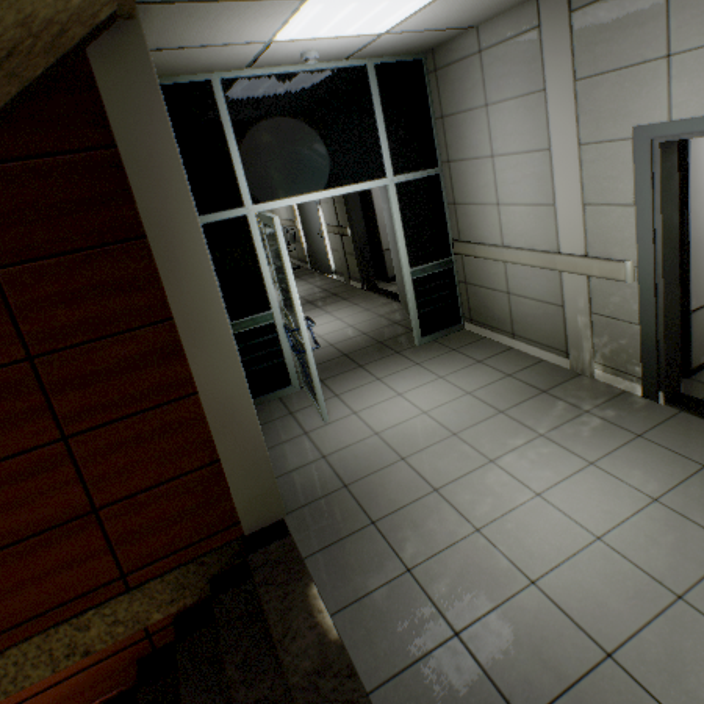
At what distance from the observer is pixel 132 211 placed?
2901 mm

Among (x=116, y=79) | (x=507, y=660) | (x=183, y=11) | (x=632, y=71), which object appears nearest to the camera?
(x=507, y=660)

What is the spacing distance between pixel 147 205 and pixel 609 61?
3279mm

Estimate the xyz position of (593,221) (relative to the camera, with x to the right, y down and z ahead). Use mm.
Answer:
(2027, -1095, 3899)

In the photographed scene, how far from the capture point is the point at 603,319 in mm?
4185

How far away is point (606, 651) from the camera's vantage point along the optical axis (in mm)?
2316

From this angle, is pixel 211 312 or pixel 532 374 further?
pixel 532 374

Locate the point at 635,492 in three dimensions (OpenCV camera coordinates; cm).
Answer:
(183, 89, 312)

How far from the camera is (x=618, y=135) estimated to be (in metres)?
3.41

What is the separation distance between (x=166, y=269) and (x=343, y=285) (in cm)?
702

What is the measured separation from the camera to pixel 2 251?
275cm

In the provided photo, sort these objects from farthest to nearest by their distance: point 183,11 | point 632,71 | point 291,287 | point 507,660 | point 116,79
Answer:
point 291,287
point 632,71
point 183,11
point 116,79
point 507,660

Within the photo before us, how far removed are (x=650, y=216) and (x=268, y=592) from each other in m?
3.59

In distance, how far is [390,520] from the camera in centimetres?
347

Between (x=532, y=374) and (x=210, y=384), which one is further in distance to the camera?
(x=532, y=374)

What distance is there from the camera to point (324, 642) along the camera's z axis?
2.76 meters

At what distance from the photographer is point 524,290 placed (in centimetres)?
502

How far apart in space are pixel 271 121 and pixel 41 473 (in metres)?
3.56

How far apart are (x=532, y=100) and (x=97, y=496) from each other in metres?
4.39

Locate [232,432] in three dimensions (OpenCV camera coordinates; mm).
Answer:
(-758, 506, 3450)

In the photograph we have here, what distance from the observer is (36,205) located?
2.74 meters

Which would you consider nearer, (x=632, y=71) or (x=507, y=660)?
(x=507, y=660)

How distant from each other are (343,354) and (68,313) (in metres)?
3.83
